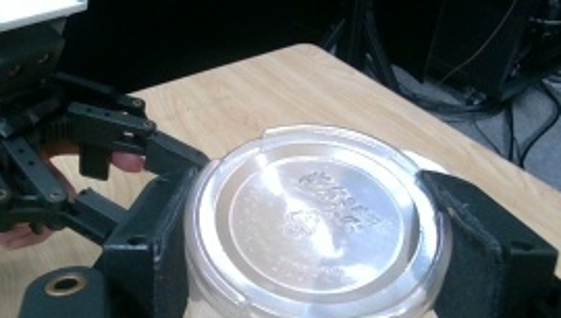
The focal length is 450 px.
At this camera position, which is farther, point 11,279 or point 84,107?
point 11,279

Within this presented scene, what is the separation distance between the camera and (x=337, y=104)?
583mm

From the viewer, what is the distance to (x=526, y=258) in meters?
0.07

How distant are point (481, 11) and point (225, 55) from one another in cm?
85.4

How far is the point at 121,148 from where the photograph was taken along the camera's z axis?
255 millimetres

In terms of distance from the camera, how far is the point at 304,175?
3.74 inches

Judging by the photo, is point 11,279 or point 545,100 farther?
point 545,100

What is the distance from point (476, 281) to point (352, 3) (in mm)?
1576

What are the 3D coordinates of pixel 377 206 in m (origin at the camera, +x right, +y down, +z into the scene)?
(0.019, 0.010, 0.090)

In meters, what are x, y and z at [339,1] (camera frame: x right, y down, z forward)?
(0.201, -0.538, 1.583)

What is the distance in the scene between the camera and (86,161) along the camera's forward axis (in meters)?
0.27

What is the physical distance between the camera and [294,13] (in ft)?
4.94

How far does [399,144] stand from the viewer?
1.701 feet

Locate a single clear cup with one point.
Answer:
(310, 248)

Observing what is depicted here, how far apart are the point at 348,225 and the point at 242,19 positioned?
1394 millimetres

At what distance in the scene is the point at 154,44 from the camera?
4.204 ft

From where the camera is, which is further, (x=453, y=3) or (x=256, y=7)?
(x=453, y=3)

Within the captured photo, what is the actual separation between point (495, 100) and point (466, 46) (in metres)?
0.22
